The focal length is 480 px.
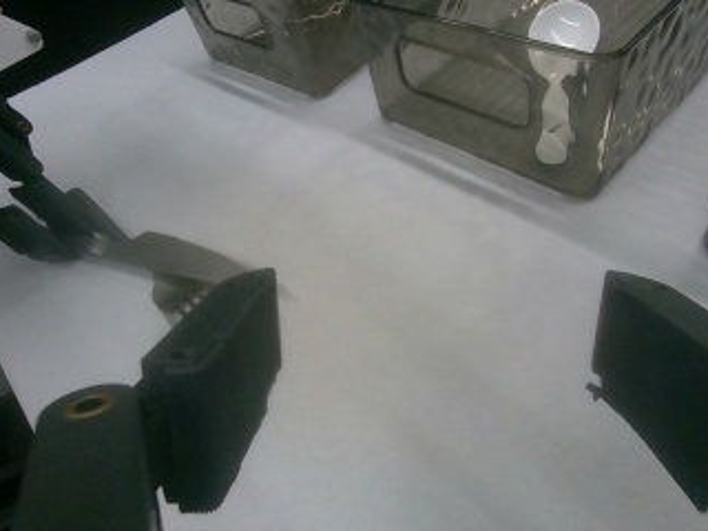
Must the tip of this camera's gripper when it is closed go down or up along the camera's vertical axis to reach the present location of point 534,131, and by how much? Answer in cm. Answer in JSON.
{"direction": "up", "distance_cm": 6.9}

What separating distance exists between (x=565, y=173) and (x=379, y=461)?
0.155 meters

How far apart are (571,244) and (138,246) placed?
232mm

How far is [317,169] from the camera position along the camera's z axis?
29.6cm

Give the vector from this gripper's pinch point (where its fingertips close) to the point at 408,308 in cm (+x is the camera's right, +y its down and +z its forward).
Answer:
(0.7, 1.3, 10.5)

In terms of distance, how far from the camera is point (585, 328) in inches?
7.43

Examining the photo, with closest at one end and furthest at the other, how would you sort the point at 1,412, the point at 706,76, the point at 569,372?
the point at 569,372 < the point at 706,76 < the point at 1,412

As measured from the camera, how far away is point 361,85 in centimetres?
34.5

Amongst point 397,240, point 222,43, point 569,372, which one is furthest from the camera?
point 222,43

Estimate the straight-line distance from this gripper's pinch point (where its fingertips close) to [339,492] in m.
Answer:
0.101

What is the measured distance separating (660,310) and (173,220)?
275 millimetres

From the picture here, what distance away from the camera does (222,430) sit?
73mm

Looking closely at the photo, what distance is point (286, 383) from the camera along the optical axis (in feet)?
0.682

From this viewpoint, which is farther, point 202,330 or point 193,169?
point 193,169

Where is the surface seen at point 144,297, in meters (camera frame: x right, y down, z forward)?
(-0.109, 0.017, 0.262)

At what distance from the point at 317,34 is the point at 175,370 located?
301 mm

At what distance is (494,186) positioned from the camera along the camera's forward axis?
0.822 feet

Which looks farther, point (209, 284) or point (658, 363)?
point (209, 284)

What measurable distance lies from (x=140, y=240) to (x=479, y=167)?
0.197 meters

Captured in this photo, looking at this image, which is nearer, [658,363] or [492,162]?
[658,363]

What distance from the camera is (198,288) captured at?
9.94 inches

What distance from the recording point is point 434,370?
0.194m

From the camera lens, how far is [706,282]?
0.188 meters

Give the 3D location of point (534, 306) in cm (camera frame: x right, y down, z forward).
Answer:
(7.8, 1.8, 20.1)

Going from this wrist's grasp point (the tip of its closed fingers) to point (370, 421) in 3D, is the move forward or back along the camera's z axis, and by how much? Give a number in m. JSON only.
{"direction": "forward", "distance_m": 0.077}

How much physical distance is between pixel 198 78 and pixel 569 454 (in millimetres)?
389

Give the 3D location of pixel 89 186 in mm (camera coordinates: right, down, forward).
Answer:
(-180, -54, 343)
